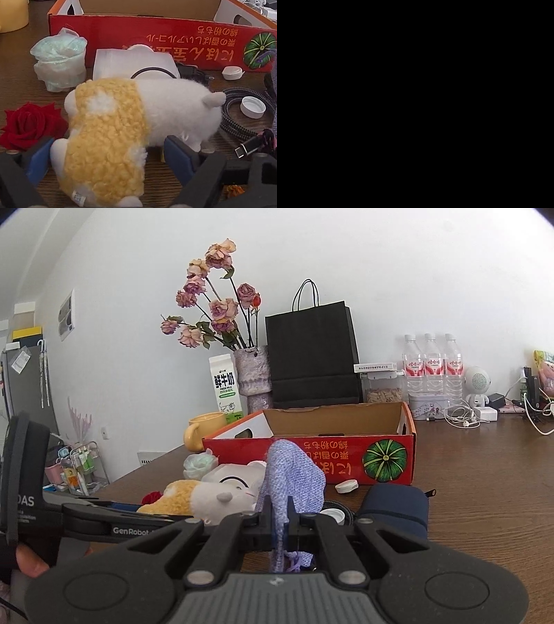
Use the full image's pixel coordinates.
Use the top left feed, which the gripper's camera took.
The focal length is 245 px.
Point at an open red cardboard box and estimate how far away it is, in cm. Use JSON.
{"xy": [160, 37], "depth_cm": 28.7}
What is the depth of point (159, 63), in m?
0.241
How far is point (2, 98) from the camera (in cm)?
25.6
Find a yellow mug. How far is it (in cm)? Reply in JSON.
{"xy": [3, 8], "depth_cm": 39.8}
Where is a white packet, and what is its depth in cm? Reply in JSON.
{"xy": [134, 64], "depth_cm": 23.6}
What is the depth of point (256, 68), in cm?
31.5
